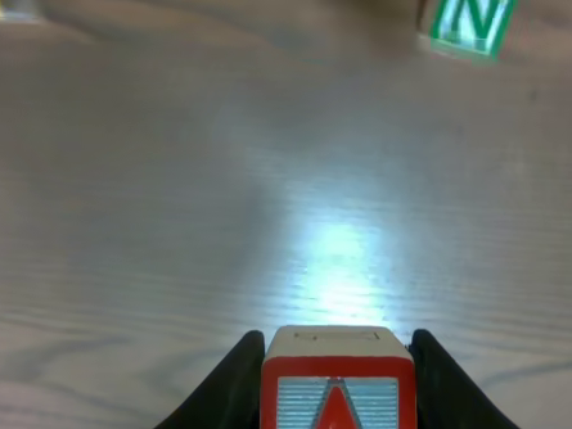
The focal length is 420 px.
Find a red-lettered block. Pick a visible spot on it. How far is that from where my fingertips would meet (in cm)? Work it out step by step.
Where the fingertips would meet: at (327, 356), depth ≈ 9.5 cm
Red-lettered block: at (337, 369), depth ≈ 7.3 cm
Ahead = object depth − fingertip depth = 7.3 − 9.5 = -2.2 cm
Right of the fingertips ≈ 0.2 cm
Down from the fingertips ≈ -0.6 cm
Total distance = √(ahead² + right² + down²) = √((-2.2)² + 0.2² + (-0.6)²) = 2.3 cm
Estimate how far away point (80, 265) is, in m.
0.251
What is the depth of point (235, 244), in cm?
24.2
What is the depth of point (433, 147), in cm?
21.6
